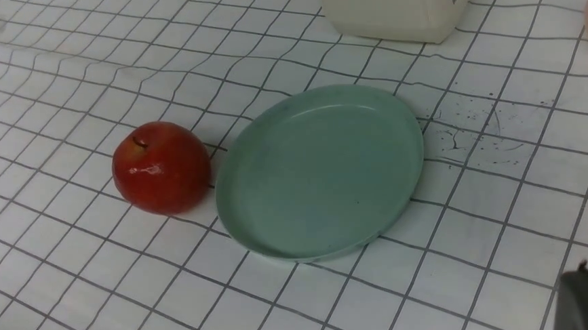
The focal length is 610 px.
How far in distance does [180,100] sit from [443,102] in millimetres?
289

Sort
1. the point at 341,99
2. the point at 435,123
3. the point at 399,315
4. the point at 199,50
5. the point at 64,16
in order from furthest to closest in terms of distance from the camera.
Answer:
the point at 64,16 → the point at 199,50 → the point at 341,99 → the point at 435,123 → the point at 399,315

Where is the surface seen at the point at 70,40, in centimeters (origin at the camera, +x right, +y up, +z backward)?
(-29.0, 16.2, -84.6)

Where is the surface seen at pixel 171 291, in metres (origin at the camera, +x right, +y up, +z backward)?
(-0.100, -0.105, -0.522)

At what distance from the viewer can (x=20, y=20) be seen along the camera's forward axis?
936 millimetres

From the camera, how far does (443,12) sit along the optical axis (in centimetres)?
54.1

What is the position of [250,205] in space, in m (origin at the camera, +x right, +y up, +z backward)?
(-0.038, -0.036, -0.545)

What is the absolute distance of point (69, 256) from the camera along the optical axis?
0.591 m

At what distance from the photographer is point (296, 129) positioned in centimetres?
58.3

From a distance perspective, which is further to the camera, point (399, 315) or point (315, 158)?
point (315, 158)

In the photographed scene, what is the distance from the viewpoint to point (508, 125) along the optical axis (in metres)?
0.502

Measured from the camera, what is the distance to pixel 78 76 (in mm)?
778

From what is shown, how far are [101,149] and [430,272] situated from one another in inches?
15.37

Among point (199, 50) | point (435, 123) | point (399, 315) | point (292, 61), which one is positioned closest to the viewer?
point (399, 315)

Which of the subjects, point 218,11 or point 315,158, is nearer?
point 315,158

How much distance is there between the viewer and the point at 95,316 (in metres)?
0.536

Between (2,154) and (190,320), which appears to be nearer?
(190,320)

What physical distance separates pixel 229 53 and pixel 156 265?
266mm

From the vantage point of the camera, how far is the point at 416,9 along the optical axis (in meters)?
0.539

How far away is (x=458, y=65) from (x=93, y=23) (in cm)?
51.7

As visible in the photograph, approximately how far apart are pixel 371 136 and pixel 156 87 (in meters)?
0.283

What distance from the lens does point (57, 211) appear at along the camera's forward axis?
637mm

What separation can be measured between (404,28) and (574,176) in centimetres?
21.2
